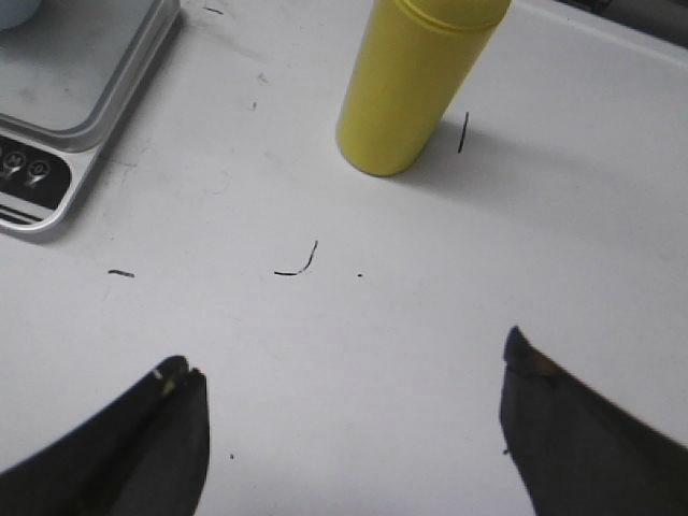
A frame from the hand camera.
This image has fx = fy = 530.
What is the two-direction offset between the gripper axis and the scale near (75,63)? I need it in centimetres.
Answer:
left: 16.5 centimetres, then up: 6.0 centimetres
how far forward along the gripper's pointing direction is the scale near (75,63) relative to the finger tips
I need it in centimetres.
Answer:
24.2 centimetres
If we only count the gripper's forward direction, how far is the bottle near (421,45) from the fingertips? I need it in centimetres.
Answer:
18.1 centimetres
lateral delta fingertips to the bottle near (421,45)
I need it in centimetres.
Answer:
right: 3.5 centimetres
